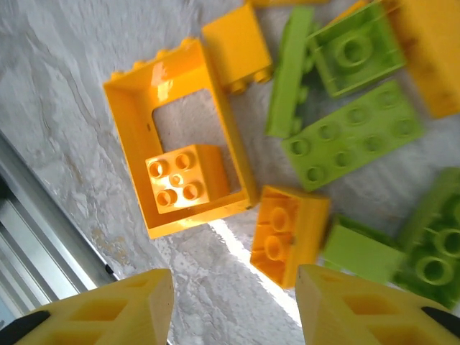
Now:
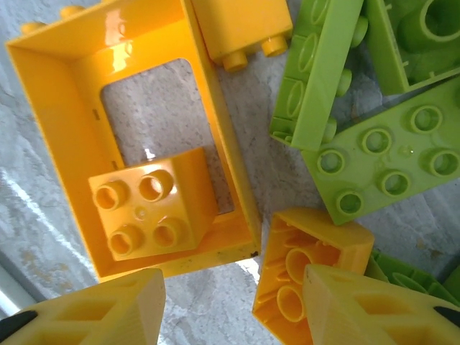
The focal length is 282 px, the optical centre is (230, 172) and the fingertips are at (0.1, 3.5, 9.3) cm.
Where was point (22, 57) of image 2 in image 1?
[110, 91]
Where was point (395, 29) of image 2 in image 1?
[330, 61]
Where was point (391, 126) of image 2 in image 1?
[338, 122]
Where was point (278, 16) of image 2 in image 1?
[263, 58]
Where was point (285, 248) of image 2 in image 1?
[272, 210]
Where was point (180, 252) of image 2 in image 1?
[200, 205]
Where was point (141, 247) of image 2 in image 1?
[175, 201]
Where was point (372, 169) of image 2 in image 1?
[328, 151]
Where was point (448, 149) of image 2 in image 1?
[377, 135]
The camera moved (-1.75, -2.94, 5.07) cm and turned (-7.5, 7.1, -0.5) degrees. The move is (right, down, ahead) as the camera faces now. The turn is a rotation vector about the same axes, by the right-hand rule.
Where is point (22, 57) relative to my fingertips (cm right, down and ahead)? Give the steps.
Match in image 1: (110, 91)
Lens distortion: small
Without the rotation = (110, 91) rotated by (7.5, -7.1, 0.5) degrees = (60, 41)
Disparity in x = 60 − 22 = 38 px
Pixels from centre = 60 − 230 = -170 px
Depth = (focal length × move right − pixels from centre × move ahead) / disparity = (282 × (-1.75) − (-170) × 5.07) / 38 = (-493.5 − (-861.9)) / 38 = 368.4 / 38 = 9.7 cm
Right of the camera ≈ -7.3 cm
Down from the camera ≈ -4.0 cm
Offset = (right, down, depth) − fingertips = (-7.3, -4.0, 9.7) − (0.1, 3.5, 9.3) = (-7.4, -7.5, 0.4) cm
If I closed now, would that point be between the fingertips? no
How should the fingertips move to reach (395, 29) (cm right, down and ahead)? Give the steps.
Match in image 1: (330, 61)
Lens distortion: small
Without the rotation = (330, 61) rotated by (7.5, -7.1, 0.5) degrees = (298, 22)
Disparity in x = 298 − 395 = -97 px
Pixels from centre = 298 − 230 = 68 px
Depth = (focal length × move right − pixels from centre × move ahead) / disparity = (282 × (-1.75) − 68 × 5.07) / (-97) = (-493.5 − 344.76) / (-97) = -838.26 / (-97) = 8.6 cm
Right of the camera = (x − centre x) × depth / focal length = (395 − 230) × 8.6 / 282 = 5.0 cm
Down from the camera = (y − centre y) × depth / focal length = (29 − 172) × 8.6 / 282 = -4.4 cm
Offset = (right, down, depth) − fingertips = (5.0, -4.4, 8.6) − (0.1, 3.5, 9.3) = (4.9, -7.9, -0.7) cm
If I closed now, would that point be between the fingertips? no
